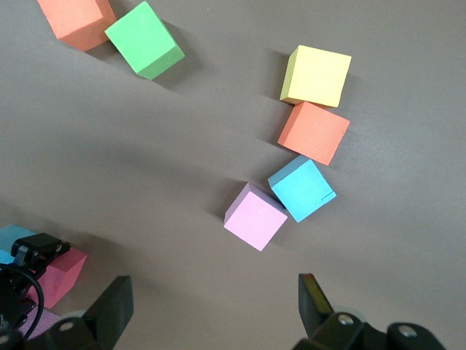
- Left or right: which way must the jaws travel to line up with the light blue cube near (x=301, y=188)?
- That's right.
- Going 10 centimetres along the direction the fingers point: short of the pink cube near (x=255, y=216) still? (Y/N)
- Y.
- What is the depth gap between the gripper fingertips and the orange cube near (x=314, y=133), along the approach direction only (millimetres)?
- I'd say 190 millimetres.
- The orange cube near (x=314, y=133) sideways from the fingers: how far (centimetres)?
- It comes to 11.0 centimetres to the right.
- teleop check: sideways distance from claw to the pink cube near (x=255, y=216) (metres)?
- About 0.039 metres to the right.
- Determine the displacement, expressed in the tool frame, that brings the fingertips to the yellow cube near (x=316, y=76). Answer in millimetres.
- The TCP reaches the yellow cube near (x=316, y=76) after a tool-frame translation of 109 millimetres to the right, 157 millimetres up and 185 millimetres forward.
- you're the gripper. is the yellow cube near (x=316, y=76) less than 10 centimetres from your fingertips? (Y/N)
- N.
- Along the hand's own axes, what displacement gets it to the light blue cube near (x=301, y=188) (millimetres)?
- You'd move 98 millimetres to the right, 22 millimetres up and 196 millimetres forward.
